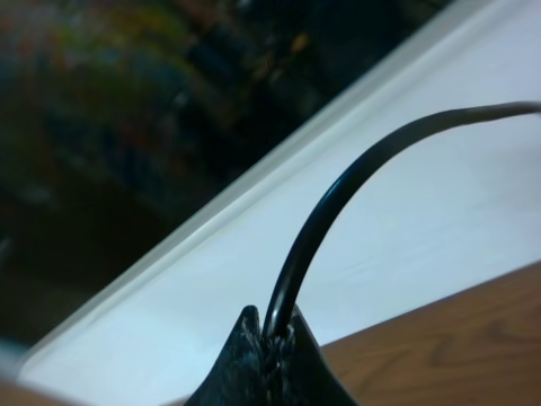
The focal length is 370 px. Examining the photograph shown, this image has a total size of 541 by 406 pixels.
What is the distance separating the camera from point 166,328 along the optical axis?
0.813 meters

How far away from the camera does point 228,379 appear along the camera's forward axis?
0.206 ft

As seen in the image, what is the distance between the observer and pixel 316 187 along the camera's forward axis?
50.2cm

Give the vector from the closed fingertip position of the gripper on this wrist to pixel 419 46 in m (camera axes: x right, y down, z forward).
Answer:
(0.168, -0.208, 0.312)

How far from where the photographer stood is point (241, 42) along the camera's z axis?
2.217ft

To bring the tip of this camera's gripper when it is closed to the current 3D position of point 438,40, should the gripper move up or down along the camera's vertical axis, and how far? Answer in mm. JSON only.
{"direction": "up", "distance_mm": 209}

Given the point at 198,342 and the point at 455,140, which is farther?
the point at 198,342

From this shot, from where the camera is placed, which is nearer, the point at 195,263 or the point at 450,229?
the point at 450,229

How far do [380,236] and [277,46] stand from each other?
35.1 cm

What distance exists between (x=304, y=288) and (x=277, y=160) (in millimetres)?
258

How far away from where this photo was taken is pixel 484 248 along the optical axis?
0.540 metres

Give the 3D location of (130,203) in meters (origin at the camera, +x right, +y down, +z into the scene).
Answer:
(-0.371, 0.002, 0.958)

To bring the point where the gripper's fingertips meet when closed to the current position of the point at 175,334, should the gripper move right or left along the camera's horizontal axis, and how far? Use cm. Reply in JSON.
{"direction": "left", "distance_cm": 21.4}

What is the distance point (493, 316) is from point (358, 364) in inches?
9.48

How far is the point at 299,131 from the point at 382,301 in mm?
350

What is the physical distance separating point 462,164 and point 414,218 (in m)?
0.101

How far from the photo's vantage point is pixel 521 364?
48.9cm

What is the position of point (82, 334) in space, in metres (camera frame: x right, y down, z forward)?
(-0.461, 0.323, 0.885)

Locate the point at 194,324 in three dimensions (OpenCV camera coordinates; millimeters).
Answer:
(-164, 260, 783)

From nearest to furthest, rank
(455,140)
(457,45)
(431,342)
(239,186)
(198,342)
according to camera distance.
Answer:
(457,45) → (455,140) → (239,186) → (431,342) → (198,342)

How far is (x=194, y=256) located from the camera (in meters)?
0.632

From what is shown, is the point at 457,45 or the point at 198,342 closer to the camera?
the point at 457,45

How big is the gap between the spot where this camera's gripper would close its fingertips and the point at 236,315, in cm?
67.6

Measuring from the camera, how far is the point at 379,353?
2.136 feet

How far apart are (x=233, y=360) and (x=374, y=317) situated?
67.6 centimetres

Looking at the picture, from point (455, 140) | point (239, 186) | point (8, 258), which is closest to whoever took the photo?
point (455, 140)

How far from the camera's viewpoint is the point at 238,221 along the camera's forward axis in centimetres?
56.4
